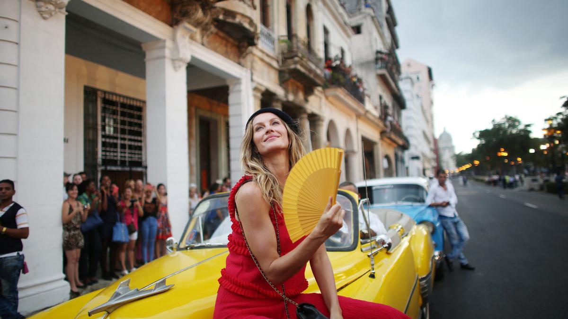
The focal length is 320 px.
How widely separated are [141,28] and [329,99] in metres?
10.6

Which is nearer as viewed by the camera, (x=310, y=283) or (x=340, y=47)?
(x=310, y=283)

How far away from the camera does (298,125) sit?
6.08 feet

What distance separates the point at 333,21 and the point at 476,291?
16344mm

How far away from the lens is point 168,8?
7.46m

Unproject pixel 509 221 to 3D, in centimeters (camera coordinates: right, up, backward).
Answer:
(767, -213, -1105)

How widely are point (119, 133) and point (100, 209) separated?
12.9 feet

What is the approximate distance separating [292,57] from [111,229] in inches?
328

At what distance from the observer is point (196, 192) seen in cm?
855

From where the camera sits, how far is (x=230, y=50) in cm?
946

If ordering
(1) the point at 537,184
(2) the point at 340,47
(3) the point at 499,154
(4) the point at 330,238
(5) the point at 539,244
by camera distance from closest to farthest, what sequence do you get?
(4) the point at 330,238, (5) the point at 539,244, (2) the point at 340,47, (1) the point at 537,184, (3) the point at 499,154

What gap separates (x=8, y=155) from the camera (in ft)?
14.7

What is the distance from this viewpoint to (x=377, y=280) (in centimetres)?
242

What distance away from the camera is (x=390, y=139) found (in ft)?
99.2

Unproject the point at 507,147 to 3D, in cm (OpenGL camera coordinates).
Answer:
(3307, 175, -4809)

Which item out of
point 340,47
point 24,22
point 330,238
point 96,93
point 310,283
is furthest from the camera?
point 340,47

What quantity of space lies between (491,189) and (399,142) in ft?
43.2

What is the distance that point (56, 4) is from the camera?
5078 millimetres

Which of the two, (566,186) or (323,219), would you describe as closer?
(323,219)

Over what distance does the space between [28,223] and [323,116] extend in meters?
12.1

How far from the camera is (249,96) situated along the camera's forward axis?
32.9ft

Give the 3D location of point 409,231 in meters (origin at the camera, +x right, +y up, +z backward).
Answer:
(1.62, -0.93, -4.19)

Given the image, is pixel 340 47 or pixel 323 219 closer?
pixel 323 219
